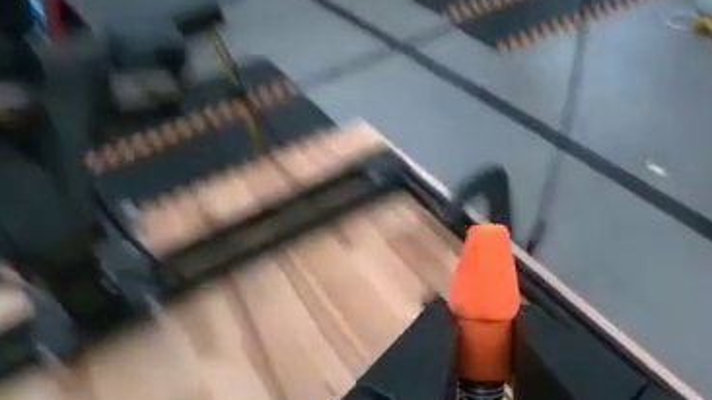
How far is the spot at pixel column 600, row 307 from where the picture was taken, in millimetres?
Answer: 1642 millimetres, roughly.
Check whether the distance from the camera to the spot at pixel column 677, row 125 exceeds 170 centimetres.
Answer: Yes.
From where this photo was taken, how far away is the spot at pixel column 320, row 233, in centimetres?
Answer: That's 74.7 centimetres.
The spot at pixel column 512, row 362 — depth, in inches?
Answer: 3.8 inches or so.
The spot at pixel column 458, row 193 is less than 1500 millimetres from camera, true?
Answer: Yes.
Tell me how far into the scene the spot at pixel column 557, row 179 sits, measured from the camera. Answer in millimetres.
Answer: The camera is 2129 millimetres from the spot at pixel column 557, row 179.
